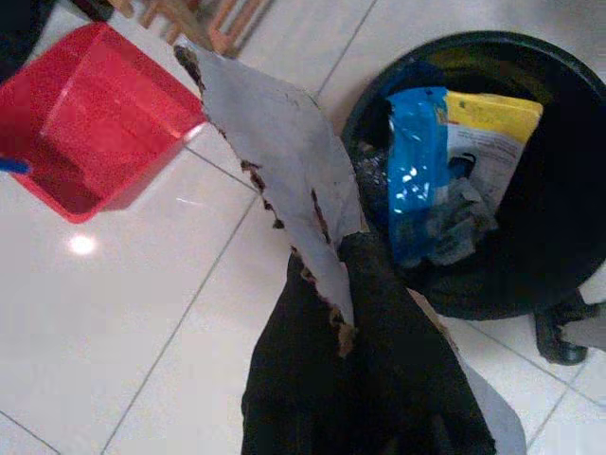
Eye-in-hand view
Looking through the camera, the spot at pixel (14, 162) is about 54 cm away.
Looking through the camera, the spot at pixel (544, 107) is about 41 cm away.
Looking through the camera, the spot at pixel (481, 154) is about 48 cm away.
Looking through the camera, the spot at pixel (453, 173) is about 50 cm away.
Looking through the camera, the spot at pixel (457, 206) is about 51 cm away.
